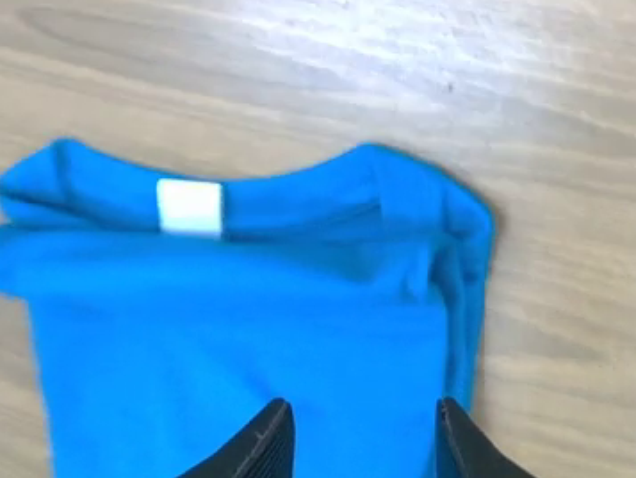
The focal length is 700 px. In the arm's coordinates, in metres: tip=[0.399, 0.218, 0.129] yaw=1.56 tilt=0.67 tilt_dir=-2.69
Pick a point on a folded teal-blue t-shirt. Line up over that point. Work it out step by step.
Folded teal-blue t-shirt: at (243, 318)
Going straight down, the gripper lands at: (475, 292)
Offset right in the image ~ -0.093 m
Offset up in the image ~ -0.016 m
Image right, in the arm's axes = (cos(yaw), sin(yaw)) = (cos(1.56), sin(1.56)) = (0.011, 1.000)
Image up, in the arm's axes = (-sin(yaw), cos(yaw)) = (-1.000, 0.011)
Move = offset right * image right + offset up * image up = -0.093 * (0.011, 1.000) + (-0.016) * (-1.000, 0.011) = (0.015, -0.093) m
Goal = tip + move = (0.399, 0.218) + (0.015, -0.093) = (0.414, 0.125) m
Length of the move = sqrt(0.015**2 + (-0.093)**2) = 0.094 m
Lined up before moving (within 0.02 m)? 0.094 >= 0.02, so no
